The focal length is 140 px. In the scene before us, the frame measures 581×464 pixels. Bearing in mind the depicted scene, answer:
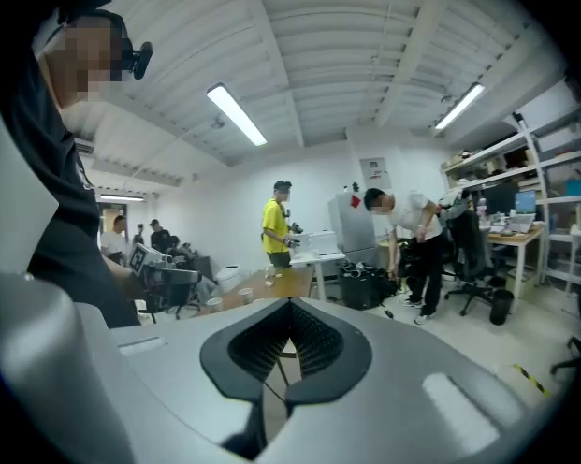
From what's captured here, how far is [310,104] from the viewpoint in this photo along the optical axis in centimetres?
165.3

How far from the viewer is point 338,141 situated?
2.400 meters

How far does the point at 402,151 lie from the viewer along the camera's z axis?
199.1 centimetres

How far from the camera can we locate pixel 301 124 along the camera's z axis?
2.134 meters

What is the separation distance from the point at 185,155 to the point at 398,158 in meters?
4.119

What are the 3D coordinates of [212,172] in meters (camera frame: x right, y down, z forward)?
(-1.890, -1.436, 3.052)

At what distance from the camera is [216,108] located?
1.444 m

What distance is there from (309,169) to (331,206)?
0.900 metres

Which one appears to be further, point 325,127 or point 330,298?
point 325,127

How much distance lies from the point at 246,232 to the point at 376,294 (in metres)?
2.518

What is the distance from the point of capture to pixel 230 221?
297.5cm

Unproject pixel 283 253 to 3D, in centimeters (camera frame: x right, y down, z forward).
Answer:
(-8.2, 27.7, 177.4)

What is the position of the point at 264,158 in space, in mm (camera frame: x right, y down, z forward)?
(-549, -1533, 2740)

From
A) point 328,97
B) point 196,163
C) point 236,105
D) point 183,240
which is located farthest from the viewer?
point 183,240

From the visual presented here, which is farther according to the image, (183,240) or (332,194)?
(183,240)

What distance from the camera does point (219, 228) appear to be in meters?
3.051

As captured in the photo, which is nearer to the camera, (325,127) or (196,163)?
(325,127)

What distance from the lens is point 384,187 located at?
2.080m

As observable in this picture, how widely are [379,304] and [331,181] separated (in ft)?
6.856

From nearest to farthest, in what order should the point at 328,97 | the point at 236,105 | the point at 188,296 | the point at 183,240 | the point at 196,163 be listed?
the point at 188,296 → the point at 236,105 → the point at 328,97 → the point at 196,163 → the point at 183,240

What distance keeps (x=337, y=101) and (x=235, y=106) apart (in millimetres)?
1487

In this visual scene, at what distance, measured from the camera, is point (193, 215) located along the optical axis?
324.4cm

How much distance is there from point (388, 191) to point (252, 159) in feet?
8.983
